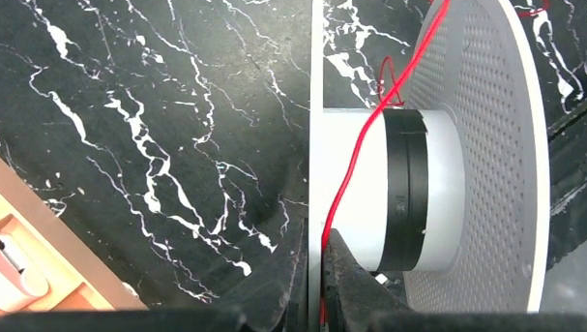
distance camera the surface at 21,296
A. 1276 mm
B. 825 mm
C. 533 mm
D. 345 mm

D

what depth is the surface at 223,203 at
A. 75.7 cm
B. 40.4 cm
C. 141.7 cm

B

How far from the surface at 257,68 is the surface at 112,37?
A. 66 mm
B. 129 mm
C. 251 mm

B

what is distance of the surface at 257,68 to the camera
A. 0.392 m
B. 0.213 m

A

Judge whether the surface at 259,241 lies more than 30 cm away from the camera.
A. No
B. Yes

B

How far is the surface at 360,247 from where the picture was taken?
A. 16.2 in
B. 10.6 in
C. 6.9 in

C

